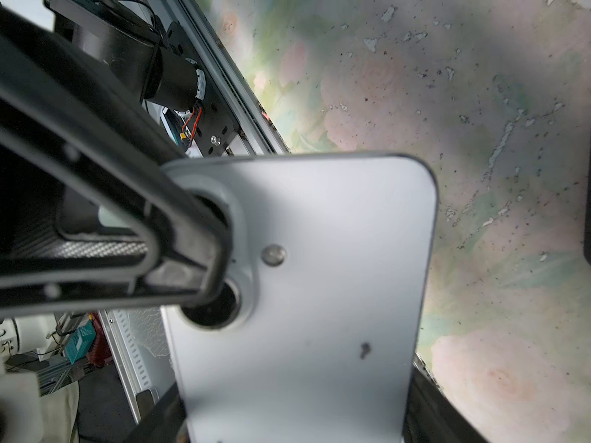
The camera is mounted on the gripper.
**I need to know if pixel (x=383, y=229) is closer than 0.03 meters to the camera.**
no

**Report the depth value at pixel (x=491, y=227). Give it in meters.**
about 0.20 meters

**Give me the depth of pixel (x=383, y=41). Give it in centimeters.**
about 23 centimeters

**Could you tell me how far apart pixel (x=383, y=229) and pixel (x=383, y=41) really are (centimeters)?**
about 24 centimeters

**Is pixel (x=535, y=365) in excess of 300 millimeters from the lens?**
no

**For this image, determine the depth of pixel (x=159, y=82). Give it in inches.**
about 11 inches

